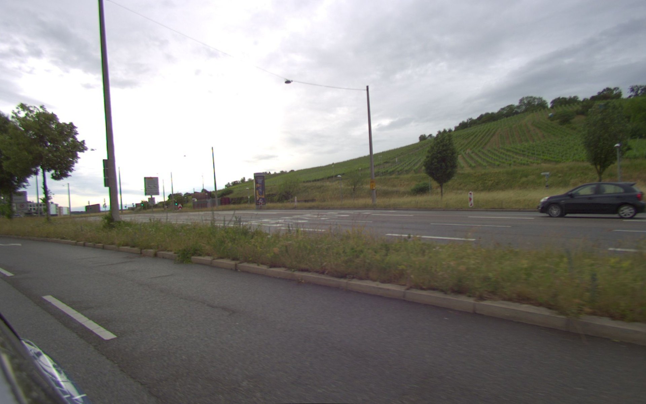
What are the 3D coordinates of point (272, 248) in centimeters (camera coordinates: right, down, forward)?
(-114, 118, 848)

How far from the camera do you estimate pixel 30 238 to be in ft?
62.1

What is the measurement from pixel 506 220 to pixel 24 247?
20945mm

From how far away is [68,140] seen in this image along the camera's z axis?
79.1 ft

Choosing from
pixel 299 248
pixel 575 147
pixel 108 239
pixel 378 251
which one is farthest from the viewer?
pixel 575 147

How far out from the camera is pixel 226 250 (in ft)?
27.9

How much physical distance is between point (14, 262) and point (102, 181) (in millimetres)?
7381

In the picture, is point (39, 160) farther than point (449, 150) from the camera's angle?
No

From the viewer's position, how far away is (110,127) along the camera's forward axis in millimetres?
16682

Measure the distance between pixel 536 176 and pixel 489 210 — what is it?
3313 cm

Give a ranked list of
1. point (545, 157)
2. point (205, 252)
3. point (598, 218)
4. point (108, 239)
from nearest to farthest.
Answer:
point (205, 252), point (108, 239), point (598, 218), point (545, 157)

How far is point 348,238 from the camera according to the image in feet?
29.1

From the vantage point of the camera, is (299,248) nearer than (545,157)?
Yes

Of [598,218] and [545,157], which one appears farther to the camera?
[545,157]

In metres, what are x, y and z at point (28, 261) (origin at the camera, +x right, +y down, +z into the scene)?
(-8.81, 1.78, 10.22)

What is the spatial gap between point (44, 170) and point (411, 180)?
55908mm

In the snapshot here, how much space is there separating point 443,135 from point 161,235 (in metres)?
31.3

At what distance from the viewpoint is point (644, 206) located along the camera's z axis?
12.9 metres

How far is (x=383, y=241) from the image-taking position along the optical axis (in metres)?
8.31

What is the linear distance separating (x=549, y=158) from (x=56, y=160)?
250 ft

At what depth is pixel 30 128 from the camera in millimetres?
22318

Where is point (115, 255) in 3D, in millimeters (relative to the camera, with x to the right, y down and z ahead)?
(-6687, 1741, 11080)

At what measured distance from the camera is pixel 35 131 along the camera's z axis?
2264 cm
